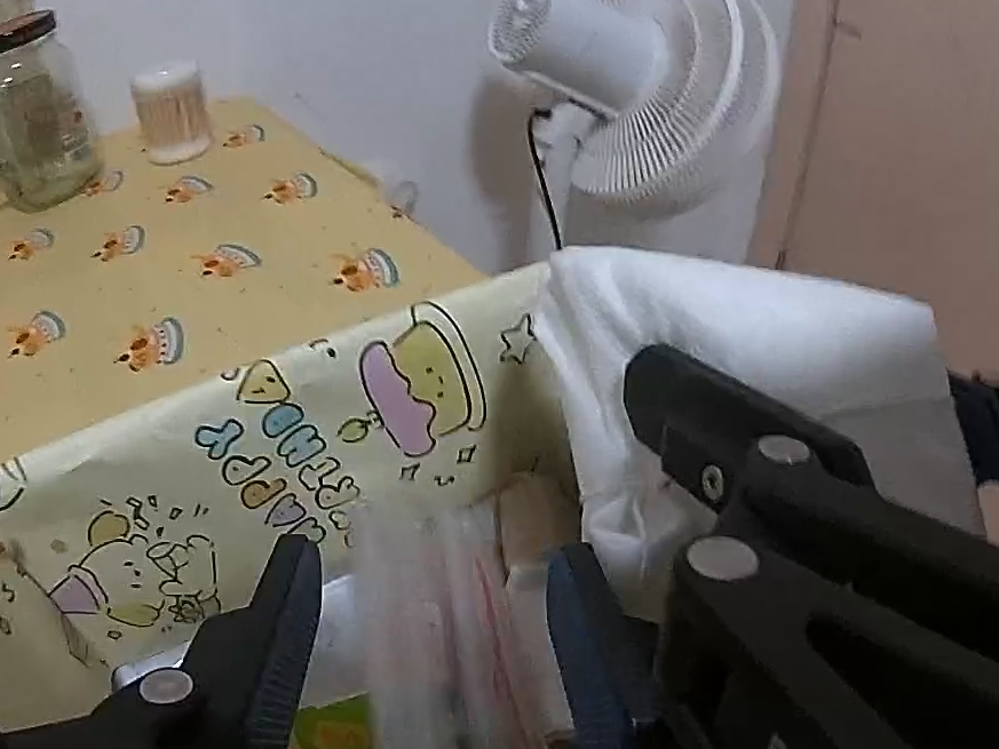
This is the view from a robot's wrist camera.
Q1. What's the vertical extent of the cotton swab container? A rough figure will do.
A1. As it sits, the cotton swab container is 7 cm tall.

